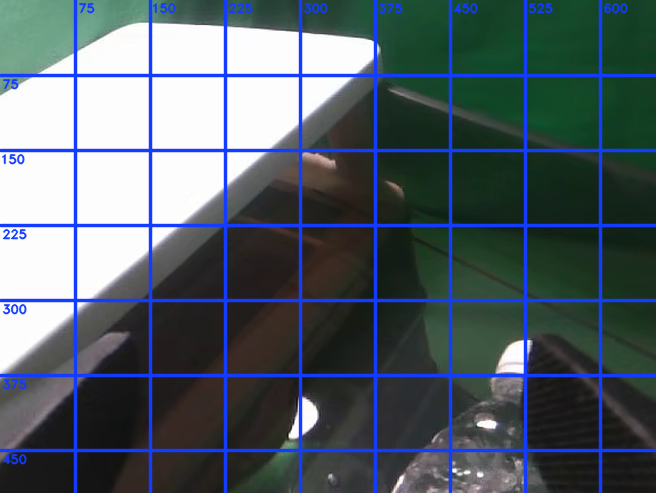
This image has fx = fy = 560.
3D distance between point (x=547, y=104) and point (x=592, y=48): 6.4 cm
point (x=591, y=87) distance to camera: 47.7 cm
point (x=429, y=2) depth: 53.9 cm
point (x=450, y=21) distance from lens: 53.5 cm
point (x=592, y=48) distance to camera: 46.0 cm
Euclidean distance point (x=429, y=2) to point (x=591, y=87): 17.2 cm
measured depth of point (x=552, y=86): 50.0 cm
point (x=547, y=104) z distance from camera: 51.2 cm
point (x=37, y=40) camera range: 48.7 cm
